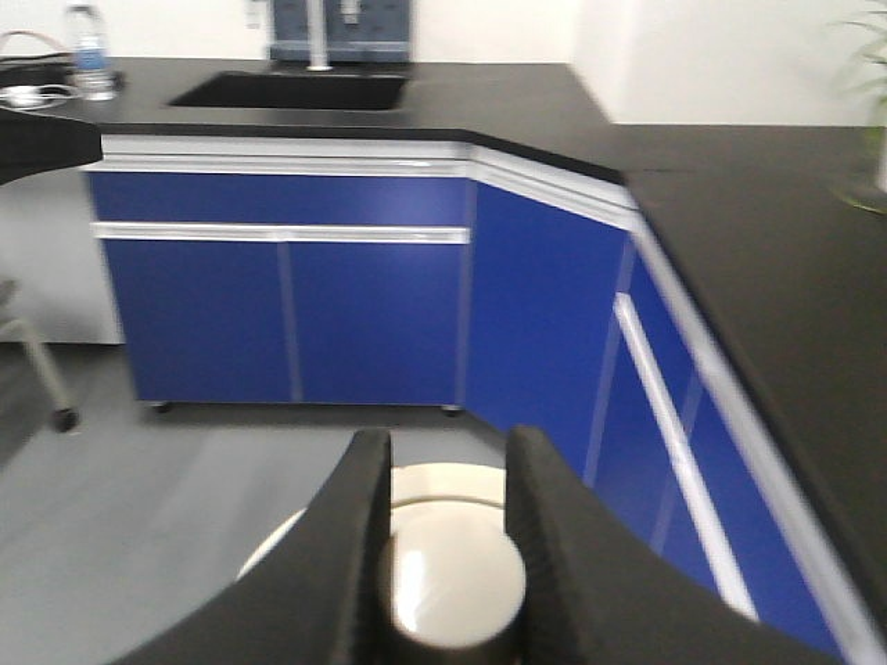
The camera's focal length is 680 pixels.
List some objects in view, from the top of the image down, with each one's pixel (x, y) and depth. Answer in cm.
- green potted plant: [866, 65], 124.4 cm
- clear plastic bottle: [93, 76], 147.0 cm
- black sink: [226, 89], 173.4 cm
- blue cabinet: [545, 277], 128.4 cm
- blue cabinet: [203, 322], 156.2 cm
- blue cabinet: [377, 323], 153.7 cm

